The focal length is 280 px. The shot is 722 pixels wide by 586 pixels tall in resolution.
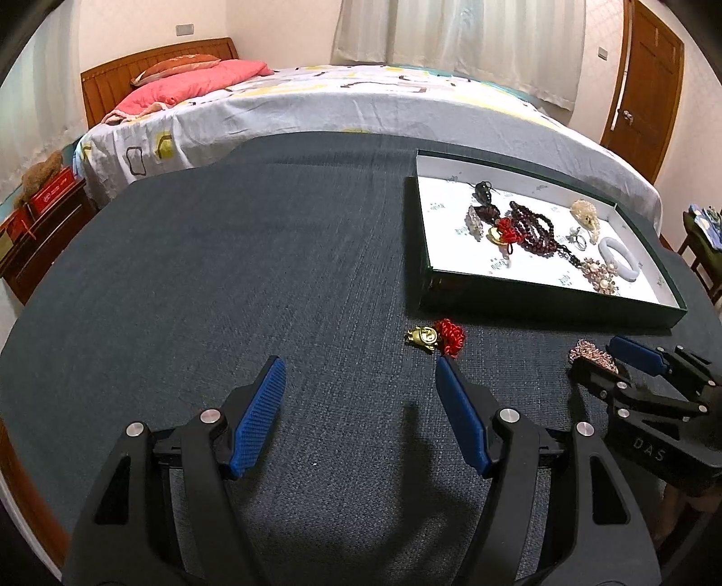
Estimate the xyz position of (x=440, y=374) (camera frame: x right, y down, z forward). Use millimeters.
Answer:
(33, 36, 112)

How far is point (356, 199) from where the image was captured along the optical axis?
27.6 cm

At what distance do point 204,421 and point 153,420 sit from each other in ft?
0.334

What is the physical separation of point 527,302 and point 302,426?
6.31 inches

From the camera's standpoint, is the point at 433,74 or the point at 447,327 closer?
the point at 447,327

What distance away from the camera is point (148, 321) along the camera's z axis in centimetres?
16.6

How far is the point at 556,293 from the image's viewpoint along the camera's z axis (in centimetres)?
15.4

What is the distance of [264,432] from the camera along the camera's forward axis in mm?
86

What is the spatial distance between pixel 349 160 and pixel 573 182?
45.0 cm

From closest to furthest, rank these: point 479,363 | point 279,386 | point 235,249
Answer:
point 279,386
point 479,363
point 235,249

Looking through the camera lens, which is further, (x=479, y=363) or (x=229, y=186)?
(x=229, y=186)

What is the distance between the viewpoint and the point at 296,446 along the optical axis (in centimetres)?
12.2

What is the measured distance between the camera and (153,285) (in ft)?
0.626

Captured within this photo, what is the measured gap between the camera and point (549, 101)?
122.1cm

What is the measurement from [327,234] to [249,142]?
0.395 metres

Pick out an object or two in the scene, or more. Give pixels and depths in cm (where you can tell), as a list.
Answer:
- round table (225, 270): 20.3 cm
- chair (704, 252)
- brown door (650, 81)
- low wooden cabinet (40, 225)
- bed (361, 103): 47.5 cm
- red-and-gold knot charm (435, 337): 16.2 cm

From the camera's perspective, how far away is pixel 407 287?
19.7 cm

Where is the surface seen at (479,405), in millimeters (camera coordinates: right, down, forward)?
(39, 38, 81)
